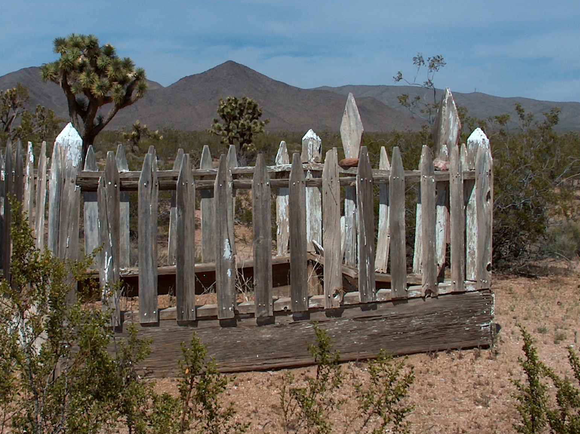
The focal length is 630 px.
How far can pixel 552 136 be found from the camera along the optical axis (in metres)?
11.9

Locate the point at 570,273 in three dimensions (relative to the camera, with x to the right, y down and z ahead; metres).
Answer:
(4.34, 0.87, 10.40)

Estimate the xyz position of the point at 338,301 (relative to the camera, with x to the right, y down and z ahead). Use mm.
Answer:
(429, 765, 5873)

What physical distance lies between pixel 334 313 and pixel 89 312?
3362 mm

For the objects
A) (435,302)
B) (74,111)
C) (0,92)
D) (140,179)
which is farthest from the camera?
(0,92)

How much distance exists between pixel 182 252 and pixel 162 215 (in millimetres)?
11089

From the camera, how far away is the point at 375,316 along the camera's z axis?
6.07 meters

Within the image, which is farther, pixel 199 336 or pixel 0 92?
pixel 0 92

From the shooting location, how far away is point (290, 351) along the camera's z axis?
5761mm

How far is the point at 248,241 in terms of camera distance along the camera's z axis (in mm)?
12660

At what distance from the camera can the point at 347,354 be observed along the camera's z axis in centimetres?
595

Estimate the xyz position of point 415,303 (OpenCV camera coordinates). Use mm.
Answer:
(1184, 824, 6224)

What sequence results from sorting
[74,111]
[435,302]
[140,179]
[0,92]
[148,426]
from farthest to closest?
1. [0,92]
2. [74,111]
3. [435,302]
4. [140,179]
5. [148,426]

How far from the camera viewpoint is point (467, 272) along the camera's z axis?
21.4ft

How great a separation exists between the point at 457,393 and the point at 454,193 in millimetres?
1888

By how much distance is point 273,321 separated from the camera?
18.7 feet

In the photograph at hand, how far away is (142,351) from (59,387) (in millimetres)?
464

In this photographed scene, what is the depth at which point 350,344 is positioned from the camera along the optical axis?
5.96 metres

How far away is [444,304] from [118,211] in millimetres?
3249

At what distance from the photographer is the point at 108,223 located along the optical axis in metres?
5.09

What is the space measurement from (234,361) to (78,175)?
2.13 meters

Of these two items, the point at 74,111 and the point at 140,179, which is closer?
the point at 140,179
